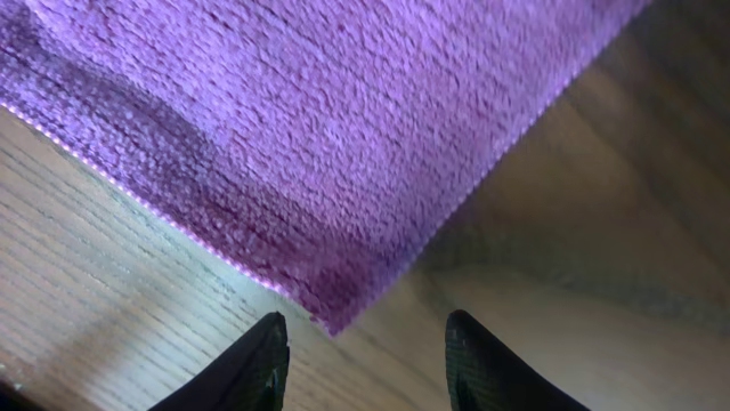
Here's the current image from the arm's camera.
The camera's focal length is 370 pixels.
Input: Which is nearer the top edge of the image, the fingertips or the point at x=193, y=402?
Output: the fingertips
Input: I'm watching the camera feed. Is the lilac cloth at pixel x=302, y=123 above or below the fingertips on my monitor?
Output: above
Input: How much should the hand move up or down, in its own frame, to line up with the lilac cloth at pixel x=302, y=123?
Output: up 4.9 centimeters
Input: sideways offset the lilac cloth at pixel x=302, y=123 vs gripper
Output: left 1.6 centimeters
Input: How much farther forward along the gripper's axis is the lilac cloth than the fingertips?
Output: around 2.7 centimeters
